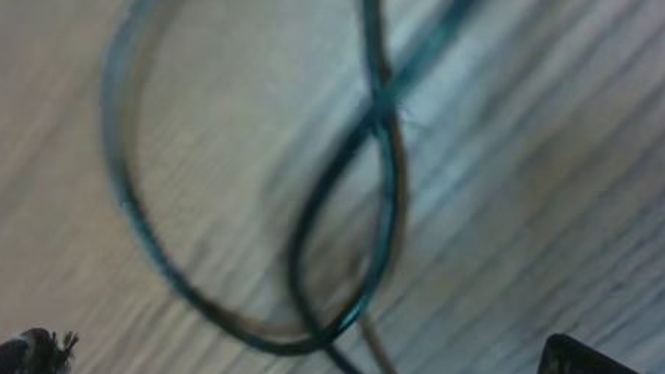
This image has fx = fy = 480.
What distance is the surface at (148, 19) from the camera at? Give it in millimetres. Reply in plain English.
Its depth is about 180 mm.

what's the real distance the surface at (25, 127) to the surface at (209, 234)
Give it in millimetres. Reply in plain English.
103 mm

At what distance from the camera does the surface at (126, 206) appear? Give it in millimetres. Reply in plain English.
It's about 192 mm away.

How far off is the surface at (209, 234) from whoever took this picture? Give it in millimetres. Reply in plain English.
Somewhere near 181 mm.

Estimate the distance that separates the surface at (265, 191) and the surface at (206, 308). Give it in millimetres. Reply in plain English.
Roughly 54 mm.

How far is the surface at (206, 308) from where the picture was taken? Give it in millimetres. Reply in plain English.
Depth: 185 mm.

Distance of the surface at (265, 191) from the lens? Give it in millimetres. Reply in plain English.
Somewhere near 172 mm.

What's the depth of the surface at (257, 102) in this frame? Give it in millimetres. Reply in plain English.
It's 169 mm away.

